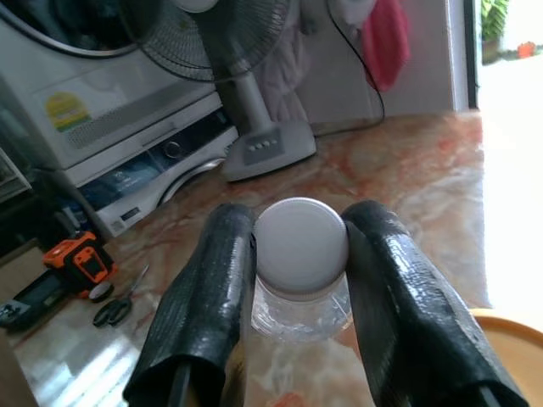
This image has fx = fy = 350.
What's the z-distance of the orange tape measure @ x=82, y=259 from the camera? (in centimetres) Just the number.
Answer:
58.3
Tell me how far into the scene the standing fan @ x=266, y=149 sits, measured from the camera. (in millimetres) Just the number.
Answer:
790
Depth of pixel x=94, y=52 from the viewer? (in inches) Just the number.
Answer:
33.9
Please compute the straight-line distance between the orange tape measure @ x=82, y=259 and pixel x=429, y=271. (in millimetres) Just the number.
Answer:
635
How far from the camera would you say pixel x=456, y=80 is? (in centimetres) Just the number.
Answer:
81.4
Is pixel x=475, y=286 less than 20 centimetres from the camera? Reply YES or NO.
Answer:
NO
